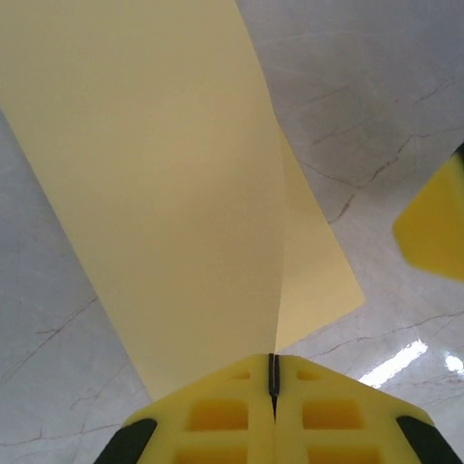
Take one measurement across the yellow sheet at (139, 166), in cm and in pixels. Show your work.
Actual size ≈ 9.7 cm
Edge pixels: (52, 205), (272, 109)
Apparent size = √((272 − 52)² + (205 − 109)²) = 240 px
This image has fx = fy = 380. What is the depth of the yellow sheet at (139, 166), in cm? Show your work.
Depth = focal length × actual size ÷ apparent size = 380 × 9.7 ÷ 240 = 15.4 cm
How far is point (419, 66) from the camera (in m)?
0.18
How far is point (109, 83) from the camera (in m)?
0.15
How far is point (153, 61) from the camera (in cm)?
15.7
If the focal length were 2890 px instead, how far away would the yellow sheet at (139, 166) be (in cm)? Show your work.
Depth = focal length × actual size ÷ apparent size = 2890 × 9.7 ÷ 240 = 116.8 cm
